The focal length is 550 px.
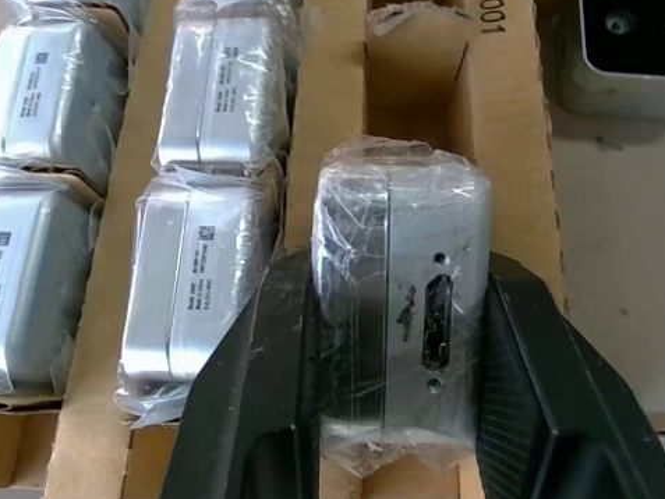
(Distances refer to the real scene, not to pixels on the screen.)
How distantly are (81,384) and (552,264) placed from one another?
0.335 feet

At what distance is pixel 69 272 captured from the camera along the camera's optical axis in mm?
124

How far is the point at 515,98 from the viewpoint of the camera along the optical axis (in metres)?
0.13

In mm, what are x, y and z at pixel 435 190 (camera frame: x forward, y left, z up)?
(77, -14, 8)

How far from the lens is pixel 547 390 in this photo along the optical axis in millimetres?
62

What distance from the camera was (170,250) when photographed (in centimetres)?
11.4

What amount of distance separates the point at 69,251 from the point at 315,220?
0.07 meters

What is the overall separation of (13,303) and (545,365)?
0.10 meters

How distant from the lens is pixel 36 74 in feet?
0.43

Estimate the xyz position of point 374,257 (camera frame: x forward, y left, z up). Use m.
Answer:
(0.077, -0.006, -0.001)

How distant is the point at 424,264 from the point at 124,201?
8.4 centimetres

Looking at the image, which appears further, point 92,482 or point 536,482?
point 92,482

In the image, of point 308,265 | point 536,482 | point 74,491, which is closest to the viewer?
point 536,482

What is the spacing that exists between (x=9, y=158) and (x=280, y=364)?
3.79 inches

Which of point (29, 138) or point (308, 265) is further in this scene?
point (29, 138)

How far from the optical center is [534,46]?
0.451 ft

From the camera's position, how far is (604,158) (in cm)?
17.3

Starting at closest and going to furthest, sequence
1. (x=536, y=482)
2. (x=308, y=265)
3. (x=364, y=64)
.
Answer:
(x=536, y=482) < (x=308, y=265) < (x=364, y=64)

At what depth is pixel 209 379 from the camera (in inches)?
2.61

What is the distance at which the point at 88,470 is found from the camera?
11.2cm

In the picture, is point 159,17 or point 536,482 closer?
point 536,482

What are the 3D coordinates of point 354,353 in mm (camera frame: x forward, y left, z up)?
(79, -3, -15)
